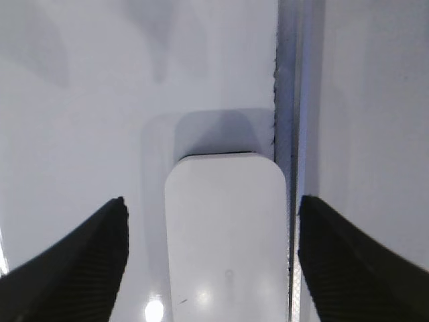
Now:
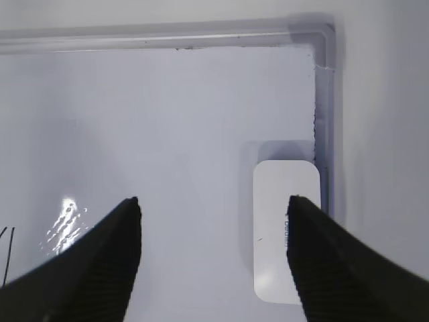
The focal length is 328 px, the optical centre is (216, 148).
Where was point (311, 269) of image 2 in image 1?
on the gripper
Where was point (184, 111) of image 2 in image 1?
[12, 56]
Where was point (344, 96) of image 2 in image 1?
[331, 20]
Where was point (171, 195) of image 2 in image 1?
[19, 220]
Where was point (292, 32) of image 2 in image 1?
out of view
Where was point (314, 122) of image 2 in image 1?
[275, 74]
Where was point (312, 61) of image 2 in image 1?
out of view
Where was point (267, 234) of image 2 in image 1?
[197, 280]
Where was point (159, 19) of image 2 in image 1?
out of view
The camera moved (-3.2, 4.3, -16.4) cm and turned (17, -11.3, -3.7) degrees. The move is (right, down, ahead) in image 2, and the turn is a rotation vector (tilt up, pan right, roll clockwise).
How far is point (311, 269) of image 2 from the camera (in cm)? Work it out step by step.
Match in image 1: it moves with the camera, so can't triangulate
Depth ≈ 9.7 cm
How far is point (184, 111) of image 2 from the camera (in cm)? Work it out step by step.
Match in image 1: (12, 56)
Lens distortion: small
Corrected for the turn = (12, 56) rotated by (-17, 11.3, 3.7) degrees = (101, 150)
Parallax in x = 101 − 184 = -83 px
Pixels from centre = 101 − 216 = -115 px
Depth = (focal length × move right − pixels from centre × move ahead) ÷ parallax = (328 × (-3.2) − (-115) × (-16.4)) ÷ (-83) = (-1049.6 − 1886) ÷ (-83) = -2935.6 ÷ (-83) = 35.4 cm
